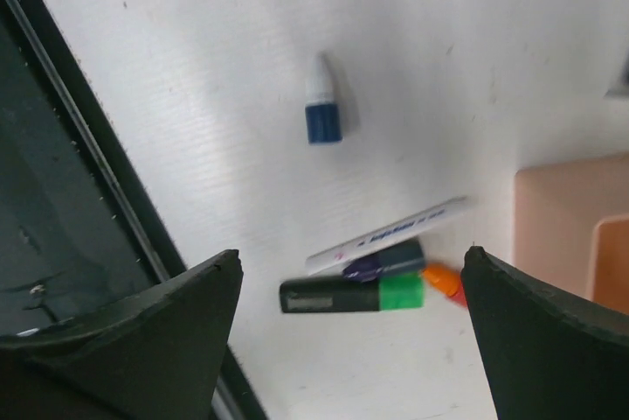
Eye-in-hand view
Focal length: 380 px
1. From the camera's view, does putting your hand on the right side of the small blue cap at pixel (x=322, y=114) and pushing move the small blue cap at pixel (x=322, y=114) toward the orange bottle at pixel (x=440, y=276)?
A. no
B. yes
A. no
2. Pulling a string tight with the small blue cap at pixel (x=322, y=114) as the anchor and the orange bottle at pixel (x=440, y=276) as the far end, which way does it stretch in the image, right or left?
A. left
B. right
B. right
